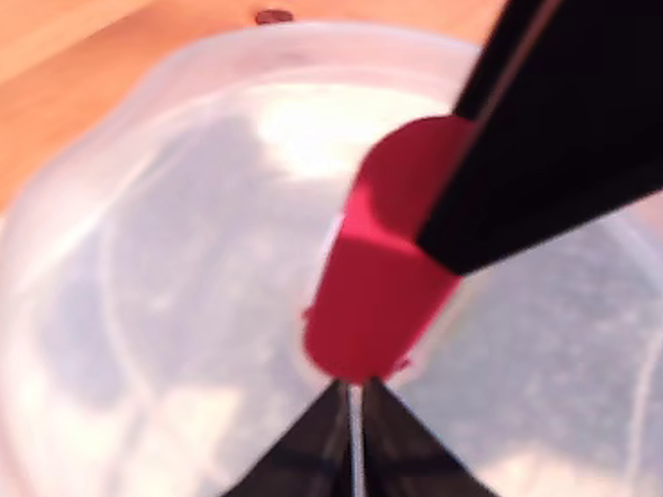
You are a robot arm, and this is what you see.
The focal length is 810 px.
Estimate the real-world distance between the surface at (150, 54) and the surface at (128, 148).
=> 6.4 centimeters
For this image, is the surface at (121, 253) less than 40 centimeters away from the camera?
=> yes
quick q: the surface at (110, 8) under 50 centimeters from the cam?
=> yes
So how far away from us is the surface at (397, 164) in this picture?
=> 14.1 centimeters
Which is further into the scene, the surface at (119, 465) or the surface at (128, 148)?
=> the surface at (128, 148)
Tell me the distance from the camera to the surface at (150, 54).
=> 28.8 centimeters
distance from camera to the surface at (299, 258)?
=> 23.2 centimeters
